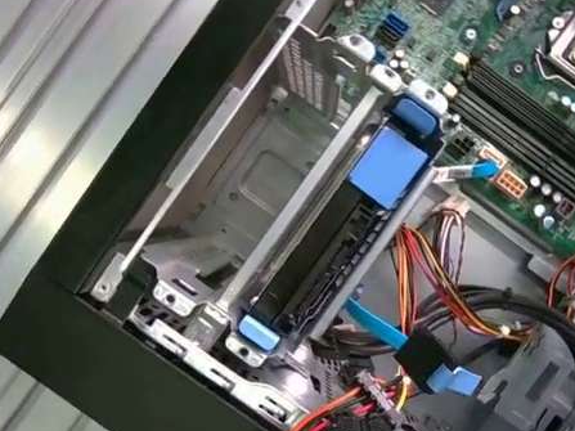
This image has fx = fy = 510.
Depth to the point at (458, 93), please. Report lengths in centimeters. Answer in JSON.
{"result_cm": 34.0}
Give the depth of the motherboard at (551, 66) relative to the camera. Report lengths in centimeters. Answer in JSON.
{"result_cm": 34.2}
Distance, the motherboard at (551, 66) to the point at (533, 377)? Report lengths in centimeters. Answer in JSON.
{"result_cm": 20.9}
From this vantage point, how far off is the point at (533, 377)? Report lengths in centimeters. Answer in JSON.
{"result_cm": 30.0}
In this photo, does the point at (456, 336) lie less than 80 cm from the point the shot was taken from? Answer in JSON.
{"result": true}
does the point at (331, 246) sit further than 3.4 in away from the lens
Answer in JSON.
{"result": true}
